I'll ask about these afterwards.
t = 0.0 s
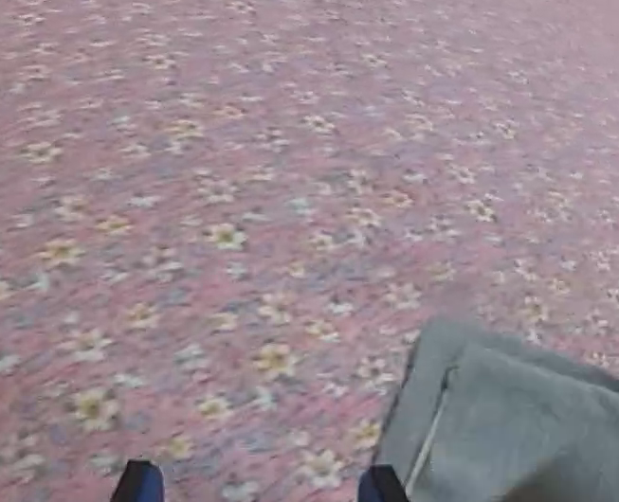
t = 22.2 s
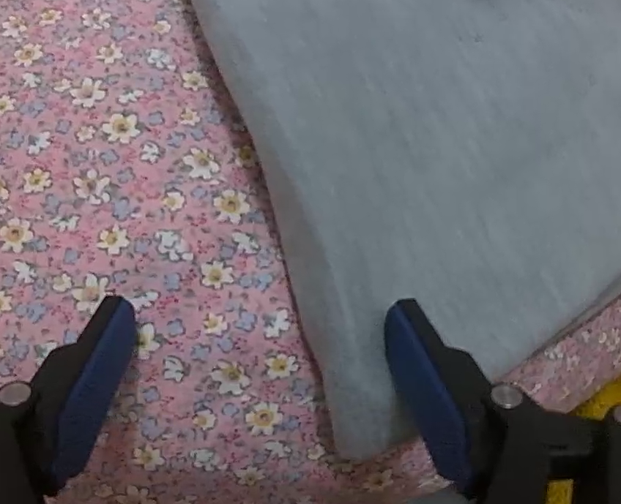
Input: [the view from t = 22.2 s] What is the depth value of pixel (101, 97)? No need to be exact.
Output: Roughly 11cm.
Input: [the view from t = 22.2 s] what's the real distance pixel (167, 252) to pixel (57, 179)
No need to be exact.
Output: Straight line: 3cm.
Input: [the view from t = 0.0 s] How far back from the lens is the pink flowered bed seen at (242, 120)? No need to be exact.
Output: That's 21cm.
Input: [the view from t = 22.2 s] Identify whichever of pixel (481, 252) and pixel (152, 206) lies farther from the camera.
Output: Looks like pixel (481, 252).
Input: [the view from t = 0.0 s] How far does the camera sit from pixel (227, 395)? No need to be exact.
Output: About 14cm.
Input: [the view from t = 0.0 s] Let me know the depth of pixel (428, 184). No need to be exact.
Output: It's roughly 21cm from the lens.
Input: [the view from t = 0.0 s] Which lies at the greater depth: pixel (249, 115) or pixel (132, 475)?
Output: Pixel (249, 115) is the more distant one.
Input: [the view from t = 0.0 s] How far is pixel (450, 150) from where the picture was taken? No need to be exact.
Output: 23cm or so.
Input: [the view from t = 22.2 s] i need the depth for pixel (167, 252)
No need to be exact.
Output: Roughly 11cm from the viewpoint.
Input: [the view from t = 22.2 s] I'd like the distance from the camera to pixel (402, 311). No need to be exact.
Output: About 10cm from the camera.
